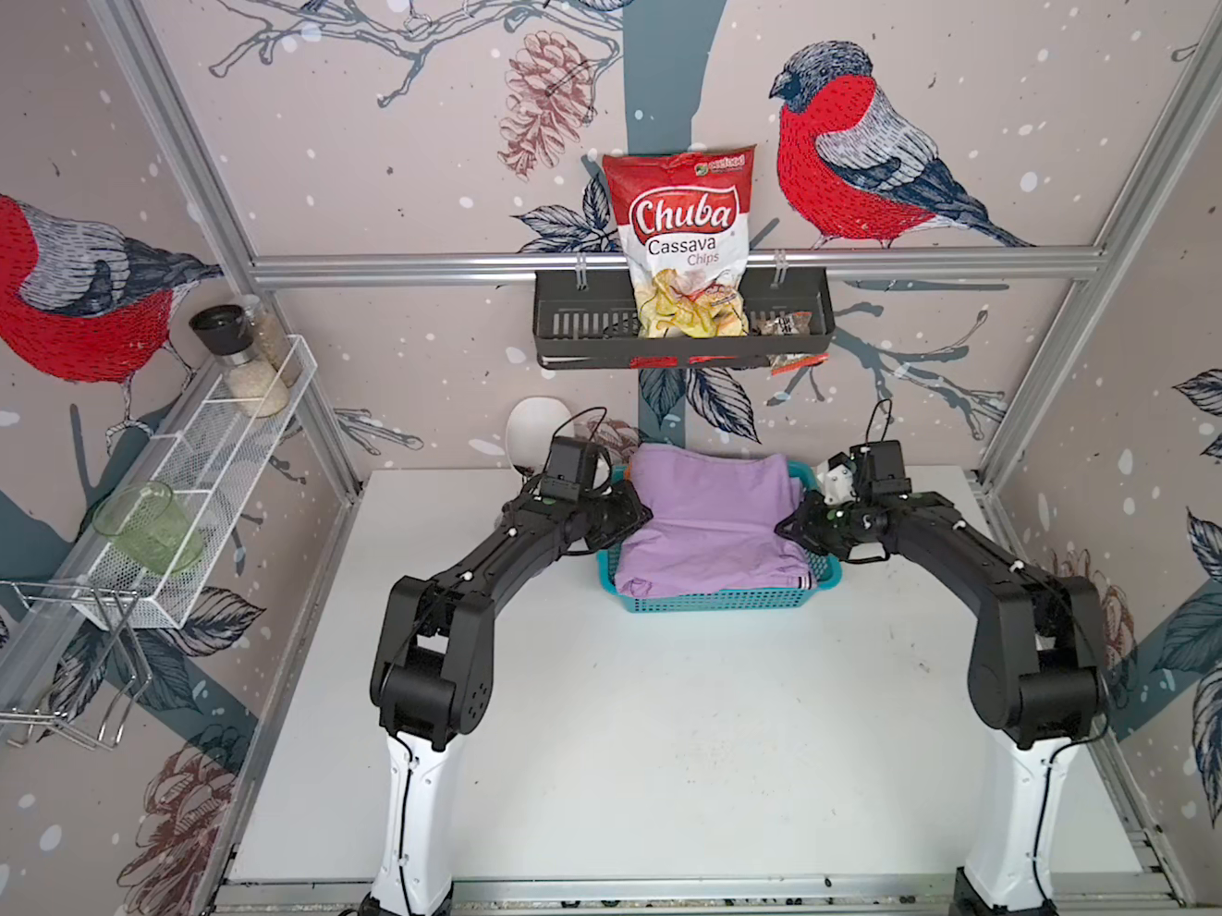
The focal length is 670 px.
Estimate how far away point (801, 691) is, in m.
0.960
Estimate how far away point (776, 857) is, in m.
0.839
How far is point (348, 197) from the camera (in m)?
0.907
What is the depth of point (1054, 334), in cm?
103.7
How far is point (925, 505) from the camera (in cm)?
75.7
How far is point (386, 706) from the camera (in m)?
0.596
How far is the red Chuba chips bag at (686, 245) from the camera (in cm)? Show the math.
Opposite edges: (623, 249), (749, 241)
Actual span ≈ 15.8 cm
Span in pixels = √((749 - 623)² + (249 - 241)²) = 126 px
Depth = focal length · actual span / span in pixels = 670 · 15.8 / 126 = 84.0 cm
